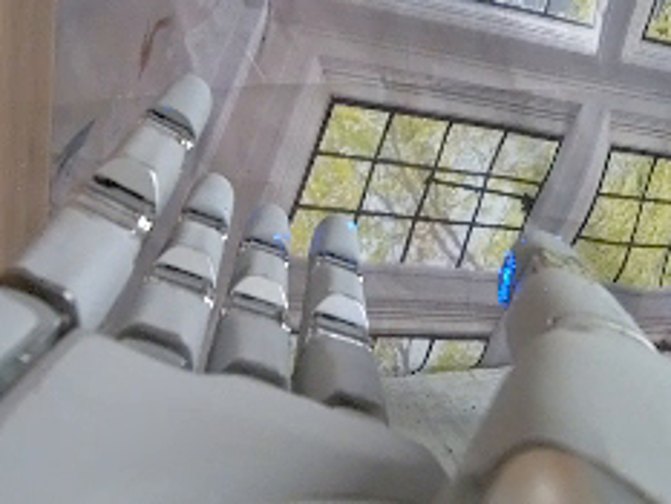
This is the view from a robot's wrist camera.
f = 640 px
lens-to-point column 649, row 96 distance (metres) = 0.74
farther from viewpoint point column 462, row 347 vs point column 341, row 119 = point column 462, row 347
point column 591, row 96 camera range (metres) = 0.72
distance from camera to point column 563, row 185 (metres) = 0.75
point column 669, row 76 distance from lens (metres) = 0.74
